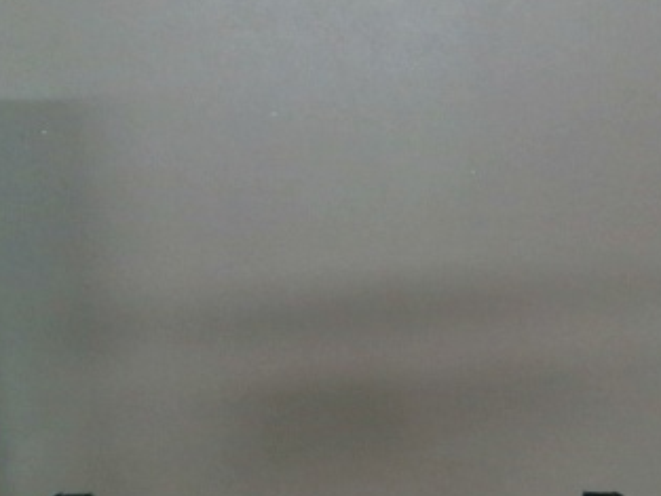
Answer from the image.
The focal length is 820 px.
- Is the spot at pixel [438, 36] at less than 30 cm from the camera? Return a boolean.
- false
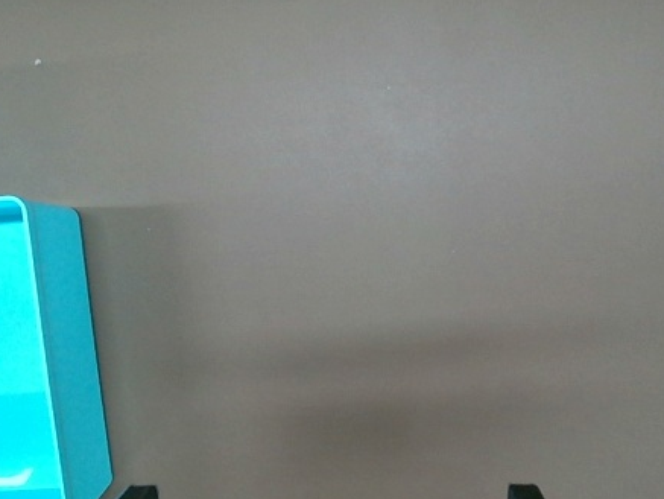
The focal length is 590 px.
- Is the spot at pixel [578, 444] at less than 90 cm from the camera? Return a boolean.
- true
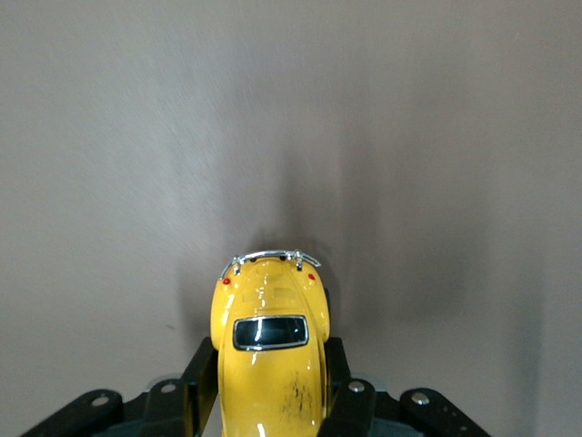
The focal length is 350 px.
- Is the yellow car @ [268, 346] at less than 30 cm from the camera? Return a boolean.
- true
